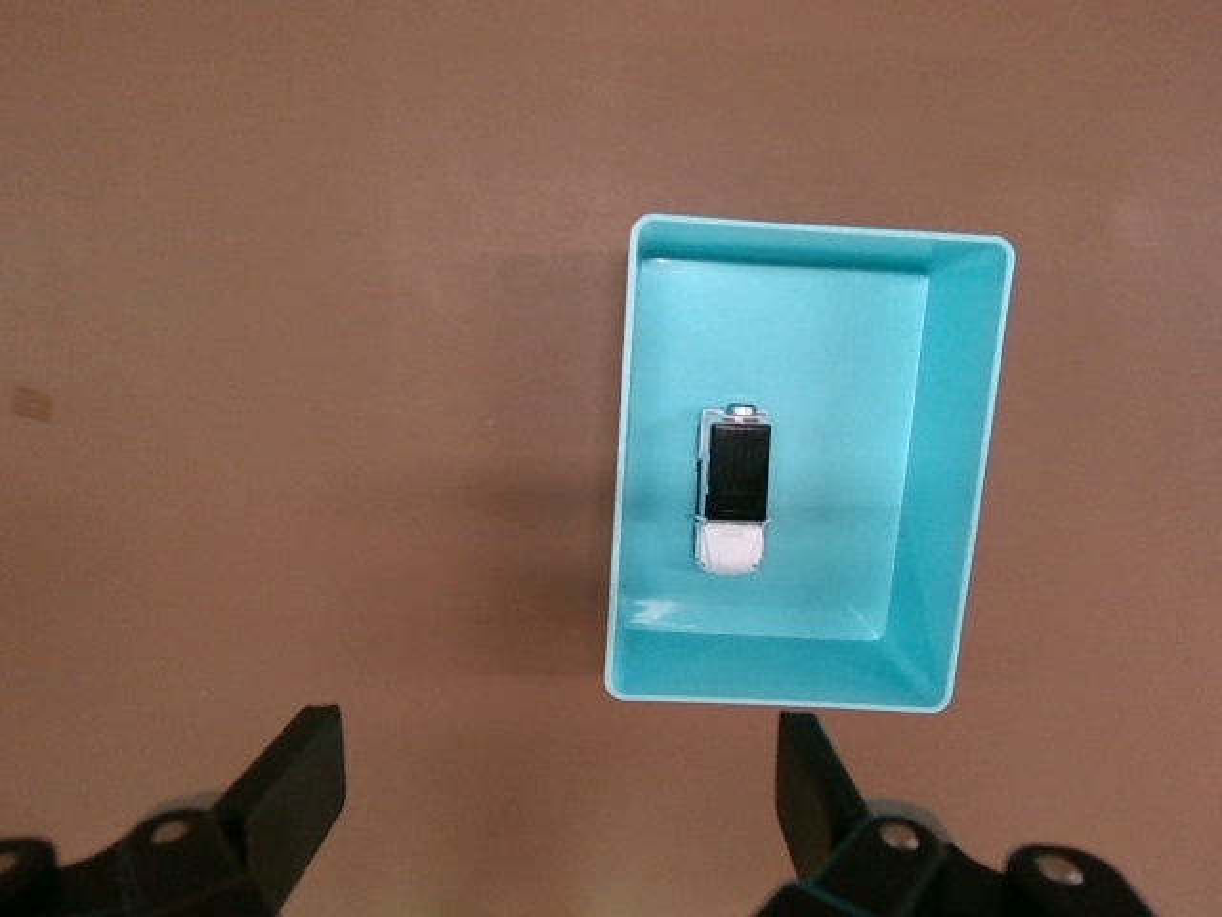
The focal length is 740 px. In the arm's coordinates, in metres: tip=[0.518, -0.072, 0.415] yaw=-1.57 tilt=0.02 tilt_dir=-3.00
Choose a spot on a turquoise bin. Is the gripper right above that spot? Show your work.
Turquoise bin: at (965, 459)
Where the gripper would land: (595, 464)
Offset right in the picture ~ 0.250 m
Offset up in the picture ~ 0.013 m
Picture right, in the arm's axes = (cos(yaw), sin(yaw)) = (cos(-1.57), sin(-1.57)) = (0.001, -1.000)
Picture up, in the arm's axes = (-sin(yaw), cos(yaw)) = (1.000, 0.001)
Move = offset right * picture right + offset up * picture up = 0.250 * (0.001, -1.000) + 0.013 * (1.000, 0.001) = (0.013, -0.250) m
New position = tip + move = (0.518, -0.072) + (0.013, -0.250) = (0.531, -0.322) m
Distance to move = sqrt(0.013**2 + (-0.250)**2) = 0.250 m
Lined up (within 0.02 m)? 0.250 >= 0.02, so no
